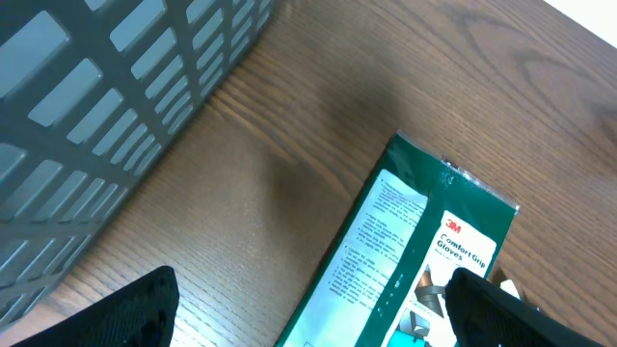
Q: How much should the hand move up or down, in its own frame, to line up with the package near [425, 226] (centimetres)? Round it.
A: 9 down
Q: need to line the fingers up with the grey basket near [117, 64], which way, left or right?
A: left
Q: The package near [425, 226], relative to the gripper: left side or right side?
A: right
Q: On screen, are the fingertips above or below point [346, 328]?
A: above
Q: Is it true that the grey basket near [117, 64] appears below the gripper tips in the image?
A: no
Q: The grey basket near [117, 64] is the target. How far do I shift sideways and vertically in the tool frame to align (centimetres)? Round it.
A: 7 to the left and 6 up
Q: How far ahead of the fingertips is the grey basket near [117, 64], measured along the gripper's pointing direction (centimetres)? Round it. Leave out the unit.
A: 5
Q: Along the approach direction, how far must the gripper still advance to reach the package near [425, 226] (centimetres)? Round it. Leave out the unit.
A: 16
